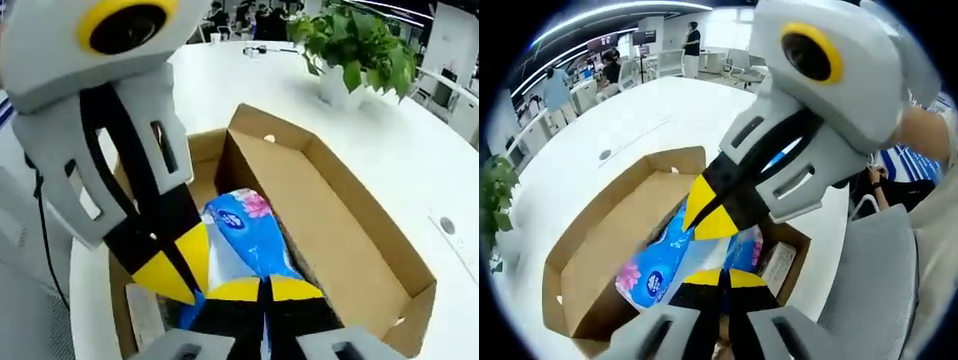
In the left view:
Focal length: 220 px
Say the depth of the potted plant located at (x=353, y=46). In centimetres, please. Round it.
~39 centimetres

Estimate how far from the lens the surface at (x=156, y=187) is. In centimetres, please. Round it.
~10 centimetres

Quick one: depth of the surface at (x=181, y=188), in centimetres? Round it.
~11 centimetres

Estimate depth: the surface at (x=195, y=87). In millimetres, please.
~648 millimetres

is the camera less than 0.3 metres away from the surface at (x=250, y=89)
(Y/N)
N

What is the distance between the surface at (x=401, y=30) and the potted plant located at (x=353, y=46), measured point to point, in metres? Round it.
~6.05 metres

